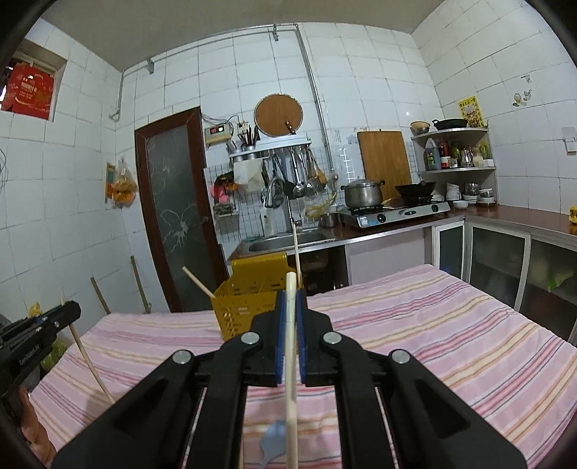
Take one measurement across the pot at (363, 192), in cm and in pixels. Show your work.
Physical size ≈ 16.5 cm
Opposite edges: (362, 179), (365, 207)
Apparent size = √((365 − 362)² + (207 − 179)²) = 28 px
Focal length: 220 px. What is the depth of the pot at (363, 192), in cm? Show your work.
Distance = focal length × physical size / apparent size = 220 × 16.5 / 28 = 129.6 cm
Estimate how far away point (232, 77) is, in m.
1.44
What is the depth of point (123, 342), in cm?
39.0
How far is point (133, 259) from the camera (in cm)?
163.4
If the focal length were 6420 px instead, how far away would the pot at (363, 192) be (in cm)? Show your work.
Distance = focal length × physical size / apparent size = 6420 × 16.5 / 28 = 3783.2 cm
